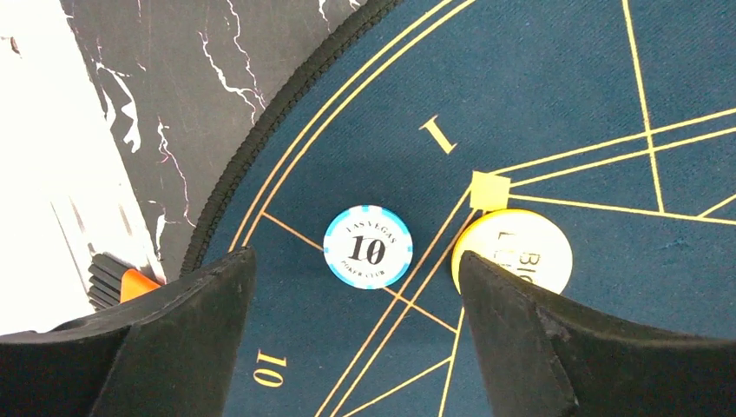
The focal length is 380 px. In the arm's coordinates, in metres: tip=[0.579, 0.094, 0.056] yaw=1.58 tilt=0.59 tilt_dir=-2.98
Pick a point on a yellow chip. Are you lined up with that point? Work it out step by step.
Yellow chip: at (512, 236)
Spot straight below the gripper: (360, 238)
Gap right in the image ≈ 0.065 m
Gap up in the image ≈ 0.004 m
Image right, in the arm's axes = (cos(yaw), sin(yaw)) = (cos(1.58), sin(1.58)) = (-0.009, 1.000)
Image up, in the arm's axes = (-sin(yaw), cos(yaw)) = (-1.000, -0.009)
Move = gap right · image right + gap up · image up = 0.065 · (-0.009, 1.000) + 0.004 · (-1.000, -0.009) = (-0.005, 0.065) m
Target = tip + move = (0.579, 0.094) + (-0.005, 0.065) = (0.574, 0.159) m
Length of the move = √((-0.005)² + 0.065²) = 0.065 m
Lined up (within 0.02 m)? 0.065 ≥ 0.02, so no
